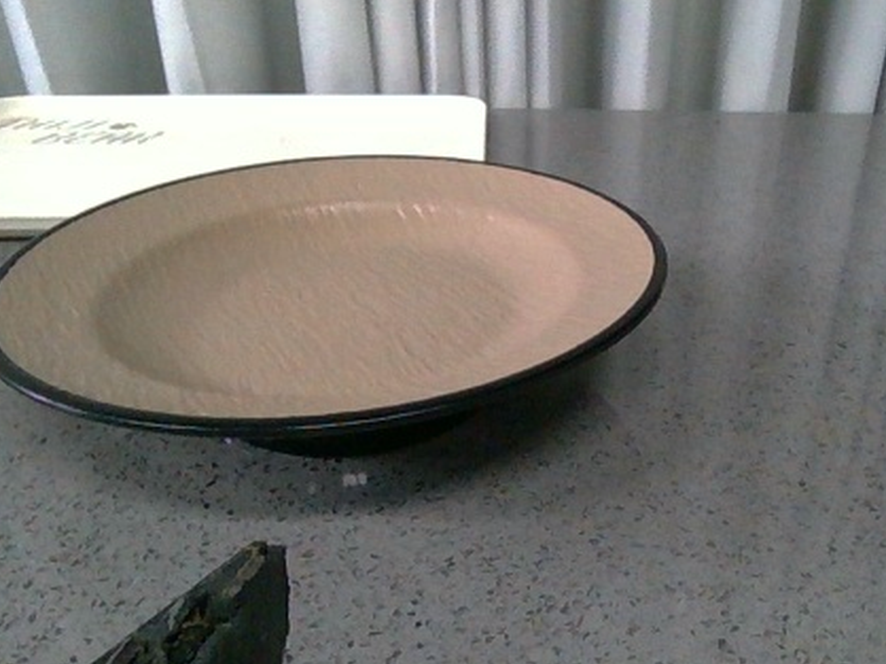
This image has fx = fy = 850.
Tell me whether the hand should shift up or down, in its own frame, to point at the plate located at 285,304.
Down.
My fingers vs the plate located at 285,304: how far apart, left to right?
Left by 0.11 m.
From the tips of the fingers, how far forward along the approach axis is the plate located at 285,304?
About 0.21 m.
